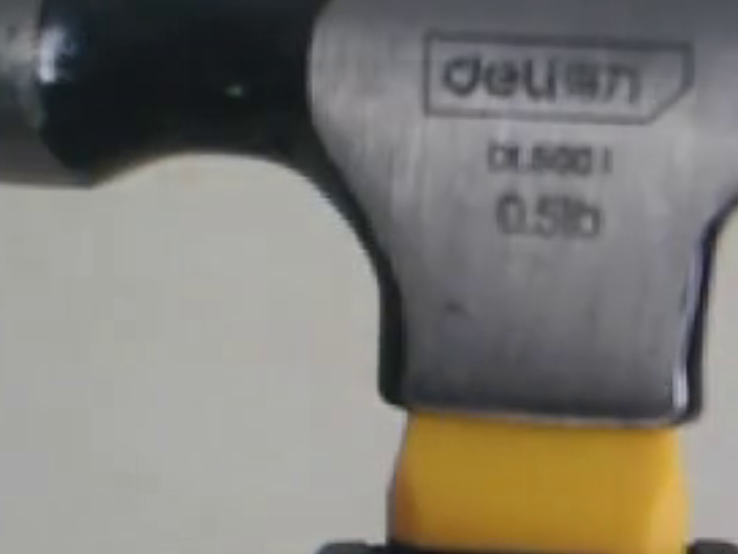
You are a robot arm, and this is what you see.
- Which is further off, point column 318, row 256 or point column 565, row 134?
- Point column 318, row 256.
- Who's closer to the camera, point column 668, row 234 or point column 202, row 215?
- Point column 668, row 234.
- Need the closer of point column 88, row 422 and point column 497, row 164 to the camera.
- Point column 497, row 164.
